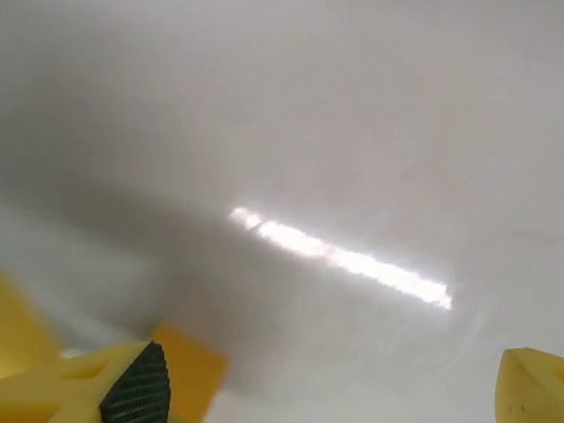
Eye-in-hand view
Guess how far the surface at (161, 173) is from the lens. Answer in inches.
Roughly 8.0 in from the viewpoint.
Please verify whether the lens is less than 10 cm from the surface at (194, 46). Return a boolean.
false
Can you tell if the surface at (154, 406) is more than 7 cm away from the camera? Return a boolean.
true
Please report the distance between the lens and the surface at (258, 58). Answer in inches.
Maybe 7.1 in.
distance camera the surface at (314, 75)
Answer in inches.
Its depth is about 7.1 in.
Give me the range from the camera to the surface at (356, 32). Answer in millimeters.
That's 172 mm.
